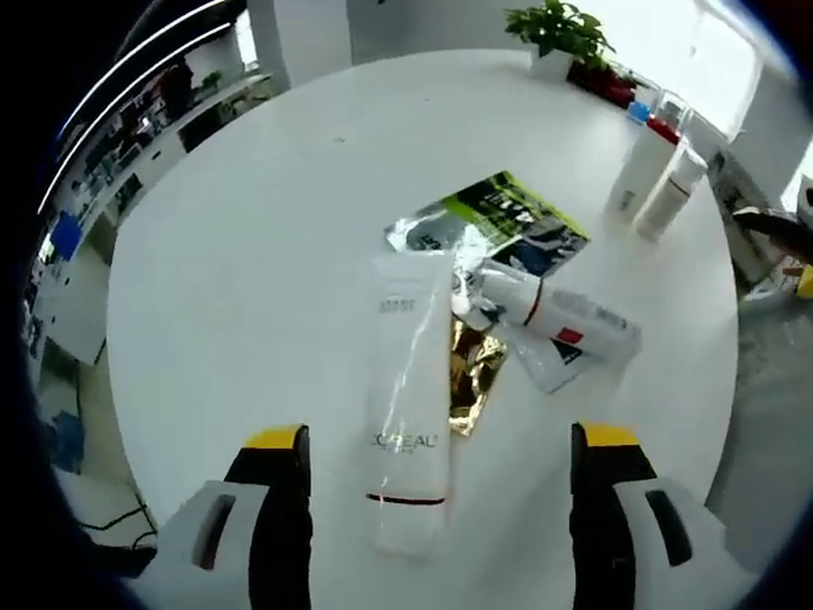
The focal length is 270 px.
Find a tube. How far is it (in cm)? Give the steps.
Pixel: (409, 395)
Edges: (368, 401), (450, 403)
Size in pixels = √((450 - 368)² + (403 - 401)²) = 82 px
Real size ≈ 4.5 cm
Depth = focal length × real size / size in pixels = 270 × 4.5 / 82 = 14.8 cm
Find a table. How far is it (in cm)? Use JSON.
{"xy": [254, 256], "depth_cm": 21.3}
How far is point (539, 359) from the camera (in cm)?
16.9
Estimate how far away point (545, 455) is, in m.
0.144
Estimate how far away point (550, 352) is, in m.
0.170
